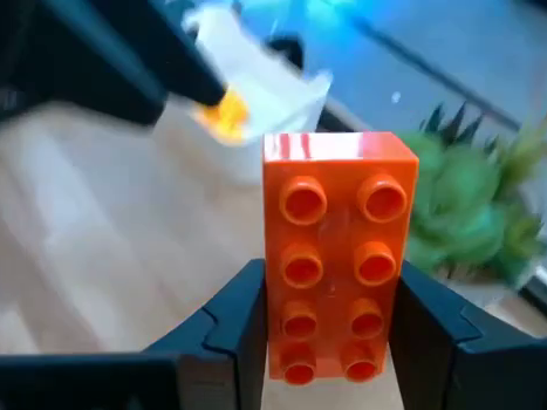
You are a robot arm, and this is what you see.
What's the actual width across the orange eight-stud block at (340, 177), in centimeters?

3.1 centimeters

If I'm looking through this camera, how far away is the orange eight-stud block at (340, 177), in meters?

0.079 meters

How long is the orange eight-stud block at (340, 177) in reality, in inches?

2.5 inches

